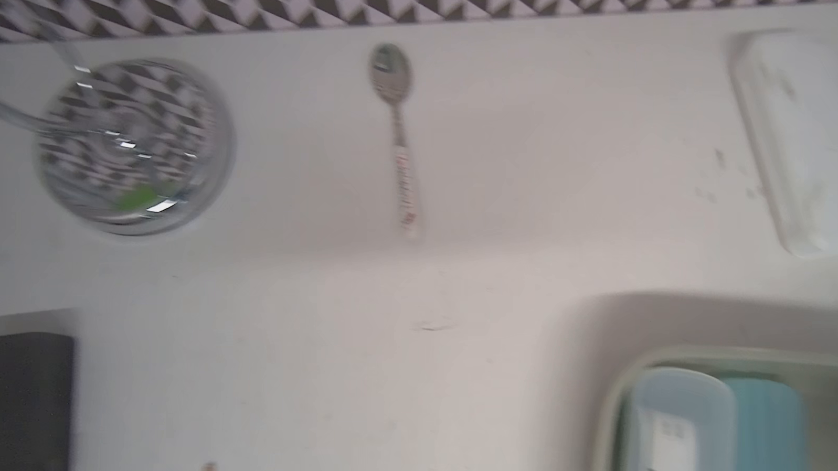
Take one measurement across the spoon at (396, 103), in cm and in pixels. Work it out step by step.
Actual size ~ 16.8 cm
Opposite edges: (384, 43), (418, 212)
Apparent size = sqrt((418 - 384)**2 + (212 - 43)**2) = 172 px
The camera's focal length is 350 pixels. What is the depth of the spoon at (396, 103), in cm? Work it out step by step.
Distance = focal length * actual size / apparent size = 350 * 16.8 / 172 = 34.2 cm
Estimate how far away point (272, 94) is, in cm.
33.9
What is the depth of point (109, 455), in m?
0.274
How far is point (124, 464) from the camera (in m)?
0.273
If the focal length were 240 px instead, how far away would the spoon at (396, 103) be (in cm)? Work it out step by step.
Distance = focal length * actual size / apparent size = 240 * 16.8 / 172 = 23.4 cm
